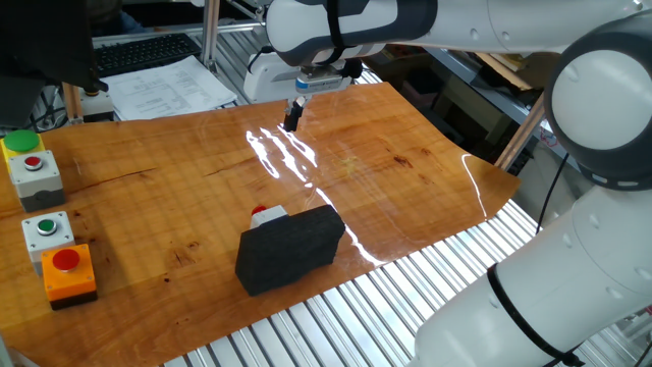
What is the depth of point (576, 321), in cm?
43.5
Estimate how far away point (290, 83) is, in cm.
77.2
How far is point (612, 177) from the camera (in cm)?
34.9
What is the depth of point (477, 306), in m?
0.495
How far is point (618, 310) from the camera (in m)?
0.411
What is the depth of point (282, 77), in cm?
75.7
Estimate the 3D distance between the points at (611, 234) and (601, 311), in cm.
8.2
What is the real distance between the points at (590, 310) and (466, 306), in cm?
12.3
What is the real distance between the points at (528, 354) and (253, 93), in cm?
53.2
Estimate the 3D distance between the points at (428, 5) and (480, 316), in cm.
32.1
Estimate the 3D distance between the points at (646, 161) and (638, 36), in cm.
8.4
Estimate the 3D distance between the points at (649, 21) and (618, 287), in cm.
21.6
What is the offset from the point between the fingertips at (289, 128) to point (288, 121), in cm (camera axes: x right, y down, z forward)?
0.0, -1.0, -2.5
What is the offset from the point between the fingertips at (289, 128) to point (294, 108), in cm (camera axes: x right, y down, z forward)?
1.3, -3.1, -4.5
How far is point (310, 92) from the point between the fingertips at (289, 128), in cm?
9.8
